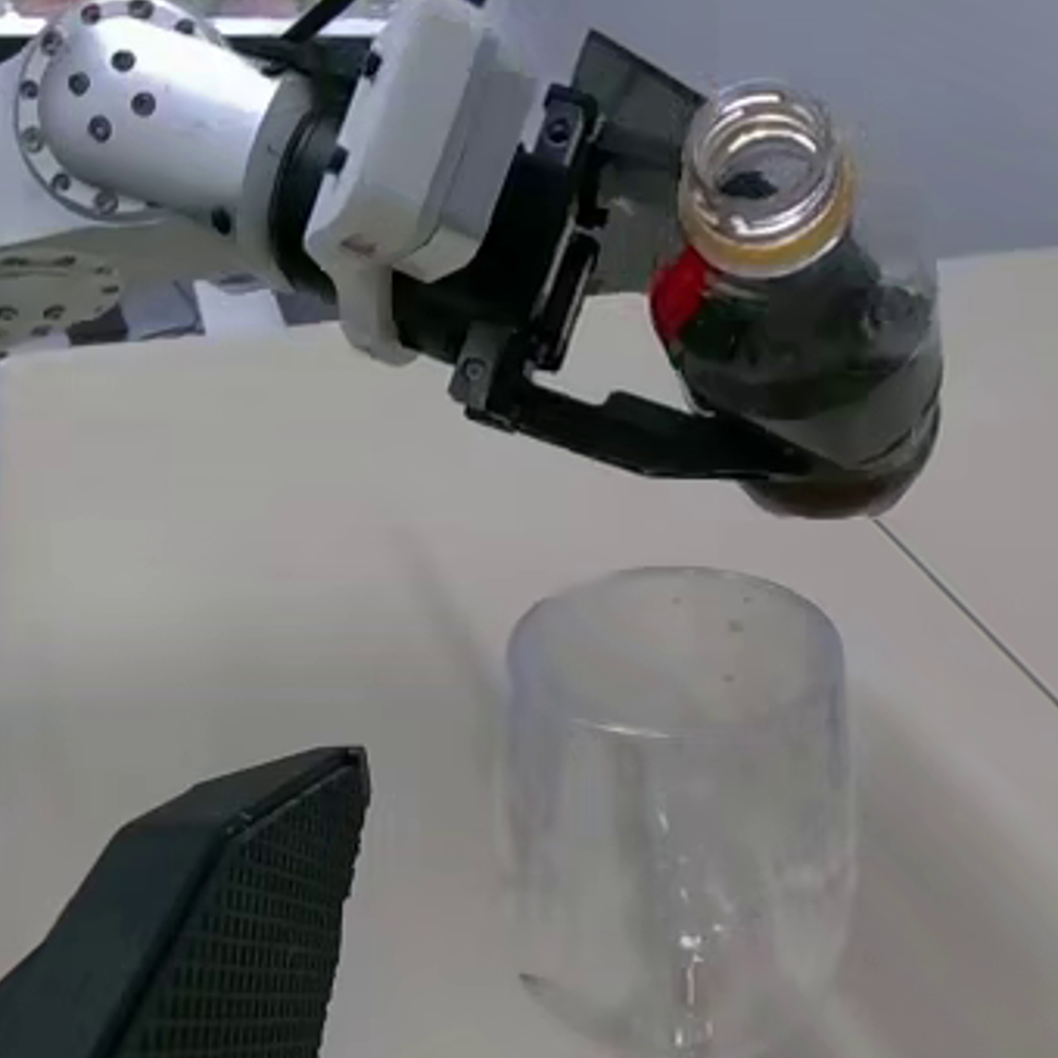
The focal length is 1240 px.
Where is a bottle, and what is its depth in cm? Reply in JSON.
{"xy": [798, 309], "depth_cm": 23.4}
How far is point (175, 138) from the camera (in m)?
0.276
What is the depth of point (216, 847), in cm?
7.5
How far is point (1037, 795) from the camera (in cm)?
45.9
